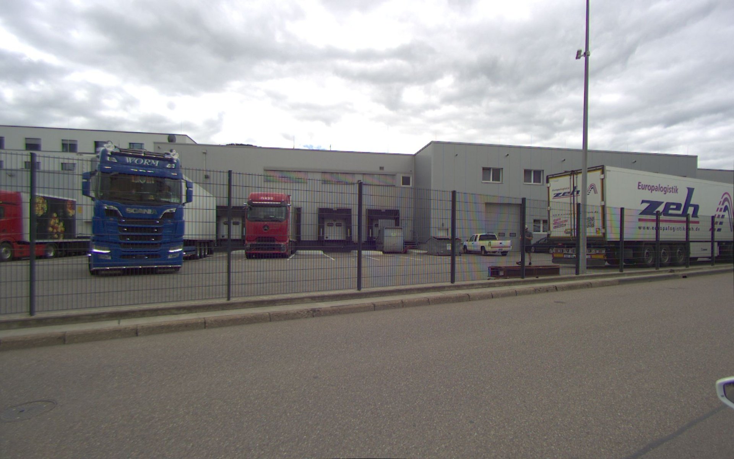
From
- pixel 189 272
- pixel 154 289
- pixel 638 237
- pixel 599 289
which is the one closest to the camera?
pixel 154 289

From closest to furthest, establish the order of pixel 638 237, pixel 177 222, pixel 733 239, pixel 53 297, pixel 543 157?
pixel 53 297 < pixel 177 222 < pixel 638 237 < pixel 733 239 < pixel 543 157

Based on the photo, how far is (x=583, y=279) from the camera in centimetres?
1068

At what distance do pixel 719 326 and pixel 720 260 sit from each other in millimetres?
14897

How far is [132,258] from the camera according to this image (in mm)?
11213

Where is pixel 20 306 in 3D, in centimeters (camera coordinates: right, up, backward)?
(-546, -112, -588)

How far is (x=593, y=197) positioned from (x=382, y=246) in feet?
71.7

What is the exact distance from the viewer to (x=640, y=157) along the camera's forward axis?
3855 cm

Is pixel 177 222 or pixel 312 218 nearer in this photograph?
pixel 177 222

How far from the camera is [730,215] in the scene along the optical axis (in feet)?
58.3

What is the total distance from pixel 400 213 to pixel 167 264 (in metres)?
30.3

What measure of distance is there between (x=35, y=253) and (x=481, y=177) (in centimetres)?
3463

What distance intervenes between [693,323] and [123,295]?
10.0 metres

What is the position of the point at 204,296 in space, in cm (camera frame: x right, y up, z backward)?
(-298, -111, -679)

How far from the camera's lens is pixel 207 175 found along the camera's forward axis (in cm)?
3711

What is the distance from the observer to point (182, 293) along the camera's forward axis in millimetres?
7202

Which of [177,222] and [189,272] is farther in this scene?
[177,222]

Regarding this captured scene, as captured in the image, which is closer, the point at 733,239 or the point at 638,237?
the point at 638,237

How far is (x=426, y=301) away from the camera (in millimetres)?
7701

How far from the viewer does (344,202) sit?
39.4 m

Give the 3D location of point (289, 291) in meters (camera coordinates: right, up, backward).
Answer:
(-1.45, -1.03, -6.84)

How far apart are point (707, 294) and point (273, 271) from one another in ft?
37.8

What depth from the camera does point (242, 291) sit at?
24.6 feet
